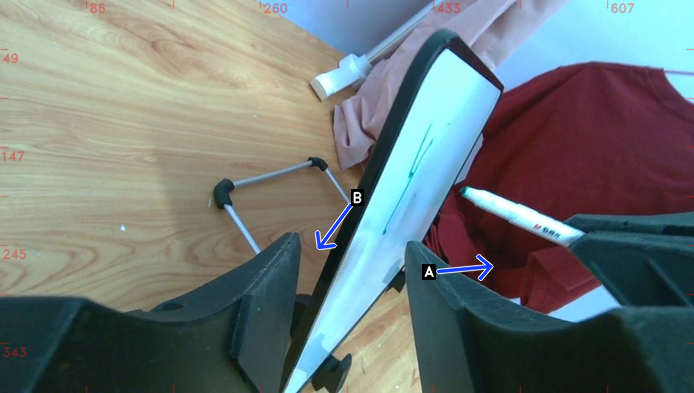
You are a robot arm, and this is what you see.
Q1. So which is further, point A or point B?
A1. point A

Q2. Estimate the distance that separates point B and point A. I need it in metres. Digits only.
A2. 0.434

